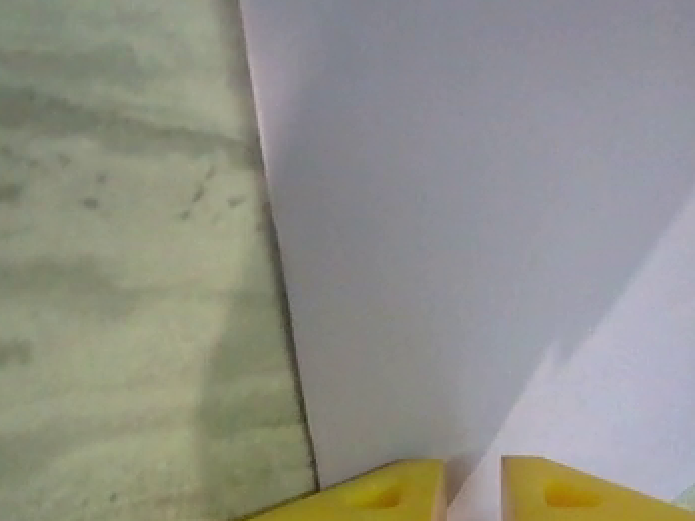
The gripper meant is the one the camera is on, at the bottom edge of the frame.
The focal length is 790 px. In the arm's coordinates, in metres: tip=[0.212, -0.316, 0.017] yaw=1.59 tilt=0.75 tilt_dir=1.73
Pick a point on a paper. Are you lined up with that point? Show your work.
Paper: at (527, 83)
Spot straight below the gripper: (444, 481)
Error right in the image ~ 0.012 m
Error up in the image ~ 0.048 m
Image right, in the arm's axes = (cos(yaw), sin(yaw)) = (cos(1.59), sin(1.59)) = (-0.019, 1.000)
Image up, in the arm's axes = (-sin(yaw), cos(yaw)) = (-1.000, -0.019)
Move = error right * image right + error up * image up = 0.012 * (-0.019, 1.000) + 0.048 * (-1.000, -0.019) = (-0.048, 0.011) m
Target = tip + move = (0.212, -0.316) + (-0.048, 0.011) = (0.164, -0.305) m
Distance to move = sqrt((-0.048)**2 + 0.011**2) = 0.049 m
Lined up (within 0.02 m)? 0.049 >= 0.02, so no
